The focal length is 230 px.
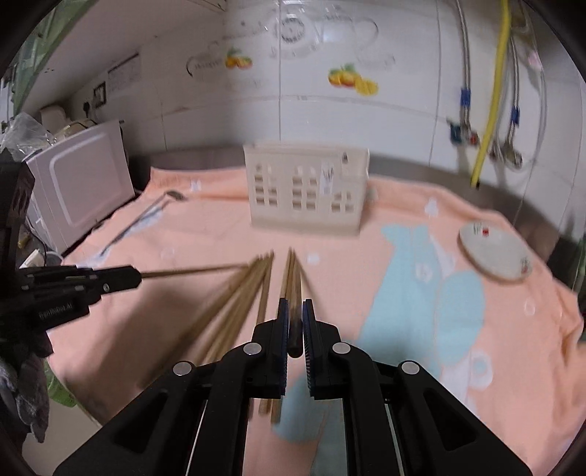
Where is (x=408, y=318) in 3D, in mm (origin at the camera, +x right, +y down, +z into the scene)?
(141, 84, 238)

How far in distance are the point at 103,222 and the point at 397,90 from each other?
29.21 inches

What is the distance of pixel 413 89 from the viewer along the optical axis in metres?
0.315

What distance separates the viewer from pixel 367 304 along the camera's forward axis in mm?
259

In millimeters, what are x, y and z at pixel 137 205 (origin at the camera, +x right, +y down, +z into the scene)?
(-388, -110, 459)

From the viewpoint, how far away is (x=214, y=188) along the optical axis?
490 millimetres

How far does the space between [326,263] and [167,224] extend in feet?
1.027

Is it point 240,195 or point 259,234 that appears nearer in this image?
point 259,234

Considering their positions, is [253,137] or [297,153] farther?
[253,137]

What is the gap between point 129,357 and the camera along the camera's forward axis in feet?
0.597

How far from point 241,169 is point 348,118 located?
10.04 inches

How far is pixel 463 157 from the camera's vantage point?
0.362 m

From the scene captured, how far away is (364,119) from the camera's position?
0.384m

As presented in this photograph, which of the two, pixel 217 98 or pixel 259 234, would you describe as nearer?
pixel 259 234

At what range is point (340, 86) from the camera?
352mm

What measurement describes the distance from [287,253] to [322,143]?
0.848 feet

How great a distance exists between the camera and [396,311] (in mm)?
248
